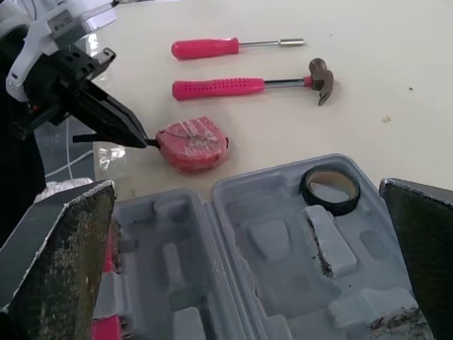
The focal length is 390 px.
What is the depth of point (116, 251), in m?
0.26
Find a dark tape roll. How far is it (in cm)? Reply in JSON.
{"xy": [322, 174], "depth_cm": 30.3}
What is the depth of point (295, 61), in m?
0.47
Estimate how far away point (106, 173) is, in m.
0.33
